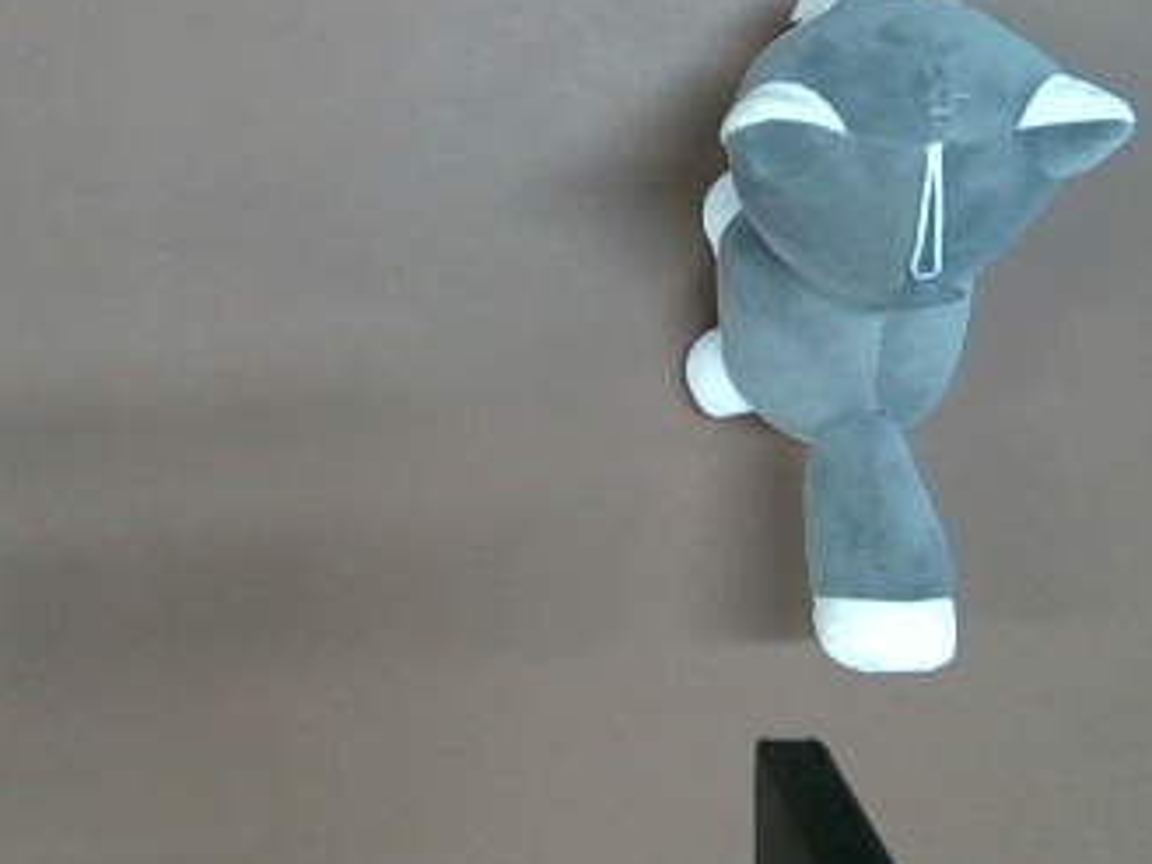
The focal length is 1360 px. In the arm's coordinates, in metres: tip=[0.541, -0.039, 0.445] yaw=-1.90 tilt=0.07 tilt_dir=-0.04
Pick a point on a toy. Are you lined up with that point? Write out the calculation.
Toy: at (901, 134)
Going straight down, the gripper lands at: (432, 353)
Gap right in the picture ≈ 0.162 m
Gap up in the picture ≈ 0.089 m
Picture right, in the arm's axes = (cos(yaw), sin(yaw)) = (cos(-1.90), sin(-1.90)) = (-0.323, -0.946)
Picture up, in the arm's axes = (-sin(yaw), cos(yaw)) = (0.946, -0.323)
Move = gap right × picture right + gap up × picture up = 0.162 × (-0.323, -0.946) + 0.089 × (0.946, -0.323) = (0.032, -0.182) m
Goal = tip + move = (0.541, -0.039) + (0.032, -0.182) = (0.573, -0.221) m
Distance to move = √(0.032² + (-0.182)²) = 0.185 m
Lined up (within 0.02 m)? 0.185 ≥ 0.02, so no
